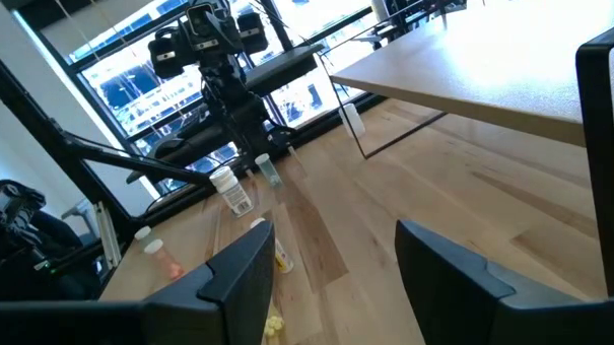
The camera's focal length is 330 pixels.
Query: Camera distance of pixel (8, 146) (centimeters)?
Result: 257.8 cm
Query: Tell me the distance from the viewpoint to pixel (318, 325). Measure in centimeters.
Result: 29.8 cm
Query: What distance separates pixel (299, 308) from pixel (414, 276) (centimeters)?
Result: 26.1 cm
